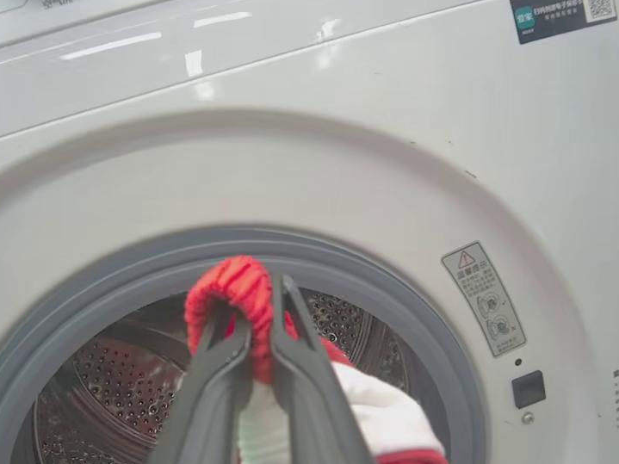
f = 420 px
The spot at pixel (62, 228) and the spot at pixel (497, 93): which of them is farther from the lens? The spot at pixel (497, 93) is the more distant one.
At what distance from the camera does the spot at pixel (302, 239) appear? I'd say 0.225 m.
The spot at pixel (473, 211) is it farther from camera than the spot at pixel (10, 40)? yes
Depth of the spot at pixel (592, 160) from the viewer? Roughly 0.248 m from the viewpoint.
